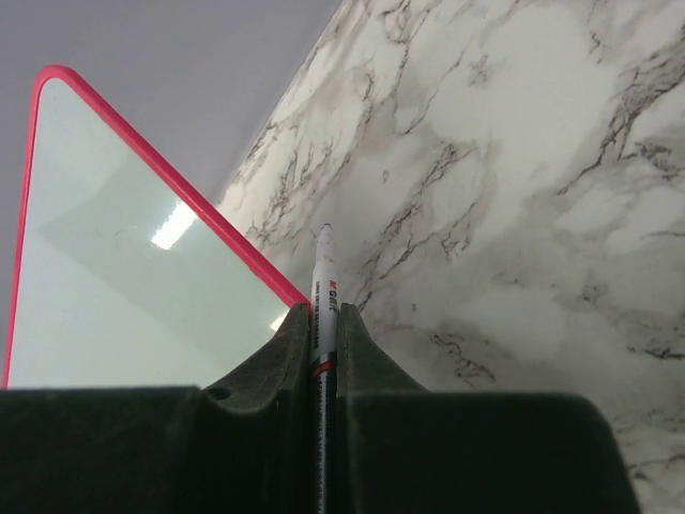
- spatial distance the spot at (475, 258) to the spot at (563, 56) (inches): 3.6
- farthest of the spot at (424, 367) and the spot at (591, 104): spot at (424, 367)
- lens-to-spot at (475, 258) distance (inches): 7.8
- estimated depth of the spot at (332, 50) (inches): 13.2
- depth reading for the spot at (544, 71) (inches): 7.1
